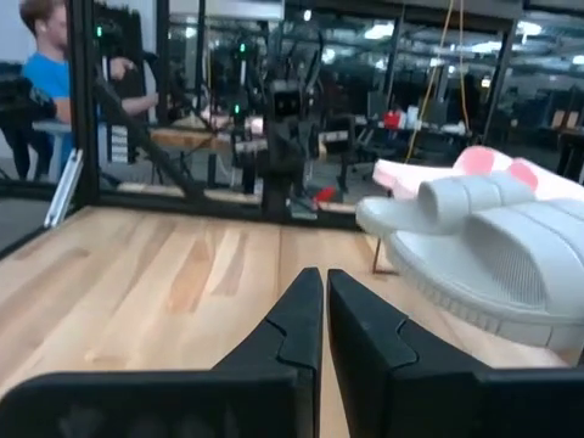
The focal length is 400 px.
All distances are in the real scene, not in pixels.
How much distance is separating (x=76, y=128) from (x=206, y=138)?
1.08m

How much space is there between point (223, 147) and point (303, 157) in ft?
4.03

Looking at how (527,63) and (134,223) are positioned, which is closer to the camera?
(134,223)

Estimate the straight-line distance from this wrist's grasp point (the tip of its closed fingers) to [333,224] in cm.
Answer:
67.9

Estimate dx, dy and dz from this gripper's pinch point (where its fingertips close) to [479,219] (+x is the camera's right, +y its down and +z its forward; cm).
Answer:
(10.9, -1.7, 14.3)

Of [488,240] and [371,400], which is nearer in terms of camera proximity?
[371,400]

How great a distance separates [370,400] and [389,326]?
14 mm

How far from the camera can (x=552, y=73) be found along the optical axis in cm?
445.5

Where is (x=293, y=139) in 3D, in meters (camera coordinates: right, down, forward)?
(0.003, -0.116, 0.578)

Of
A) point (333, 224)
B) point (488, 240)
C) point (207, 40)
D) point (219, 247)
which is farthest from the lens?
point (207, 40)

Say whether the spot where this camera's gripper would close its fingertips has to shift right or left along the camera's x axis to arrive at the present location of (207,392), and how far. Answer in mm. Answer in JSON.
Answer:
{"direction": "left", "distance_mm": 19}

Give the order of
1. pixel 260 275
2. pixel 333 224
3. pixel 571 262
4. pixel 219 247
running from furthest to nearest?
pixel 333 224
pixel 219 247
pixel 260 275
pixel 571 262

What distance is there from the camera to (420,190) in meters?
0.36

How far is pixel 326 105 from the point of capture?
593 mm

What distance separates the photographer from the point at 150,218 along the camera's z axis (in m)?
0.74

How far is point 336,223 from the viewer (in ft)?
2.58

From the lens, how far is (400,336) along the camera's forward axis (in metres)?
0.07

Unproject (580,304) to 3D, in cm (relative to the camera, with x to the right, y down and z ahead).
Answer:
(14.1, 4.2, 19.2)

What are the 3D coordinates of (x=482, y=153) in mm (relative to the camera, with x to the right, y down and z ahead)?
(251, -86, 518)

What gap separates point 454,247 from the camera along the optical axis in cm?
26.7

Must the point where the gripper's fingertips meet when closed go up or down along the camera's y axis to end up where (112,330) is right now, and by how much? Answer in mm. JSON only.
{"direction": "down", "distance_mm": 99}

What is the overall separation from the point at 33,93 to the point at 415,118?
14.236ft

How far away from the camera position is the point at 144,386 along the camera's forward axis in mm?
36

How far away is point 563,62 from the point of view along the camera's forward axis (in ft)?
14.50

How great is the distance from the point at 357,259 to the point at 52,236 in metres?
0.48

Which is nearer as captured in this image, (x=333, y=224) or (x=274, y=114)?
(x=274, y=114)

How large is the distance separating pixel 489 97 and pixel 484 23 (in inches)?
31.67
